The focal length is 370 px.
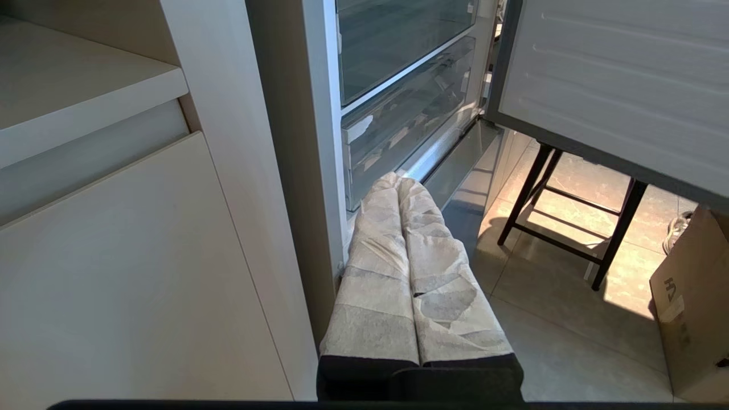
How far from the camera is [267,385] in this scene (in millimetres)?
524

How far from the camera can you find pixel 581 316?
1.270m

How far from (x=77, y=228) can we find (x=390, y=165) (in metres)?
0.430

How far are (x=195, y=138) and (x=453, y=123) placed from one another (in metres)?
0.593

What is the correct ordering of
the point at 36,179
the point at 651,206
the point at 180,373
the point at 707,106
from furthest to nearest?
the point at 651,206 > the point at 707,106 > the point at 180,373 > the point at 36,179

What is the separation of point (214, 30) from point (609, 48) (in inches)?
25.98

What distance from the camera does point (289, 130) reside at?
1.232ft

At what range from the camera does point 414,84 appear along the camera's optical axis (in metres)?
0.564

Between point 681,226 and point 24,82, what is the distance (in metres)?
2.130

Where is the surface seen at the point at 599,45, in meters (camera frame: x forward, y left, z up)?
(0.622, -0.415, 0.296)

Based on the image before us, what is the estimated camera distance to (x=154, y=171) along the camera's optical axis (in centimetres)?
26.5

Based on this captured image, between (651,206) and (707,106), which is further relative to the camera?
(651,206)

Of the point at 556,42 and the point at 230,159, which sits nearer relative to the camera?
the point at 230,159

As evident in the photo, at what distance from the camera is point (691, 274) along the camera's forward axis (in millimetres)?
1089

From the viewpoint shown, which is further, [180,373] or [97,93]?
[180,373]

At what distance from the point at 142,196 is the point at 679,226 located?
2.058 m

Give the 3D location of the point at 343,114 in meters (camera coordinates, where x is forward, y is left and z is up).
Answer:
(0.428, 0.021, 0.118)

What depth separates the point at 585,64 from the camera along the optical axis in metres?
0.646

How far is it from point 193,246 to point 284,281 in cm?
15.9

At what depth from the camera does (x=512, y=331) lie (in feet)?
4.044

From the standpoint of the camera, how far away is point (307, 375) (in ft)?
2.081

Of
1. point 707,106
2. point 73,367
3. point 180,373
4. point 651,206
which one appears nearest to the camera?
point 73,367

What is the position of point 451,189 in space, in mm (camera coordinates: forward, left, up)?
(691, -172, 49)
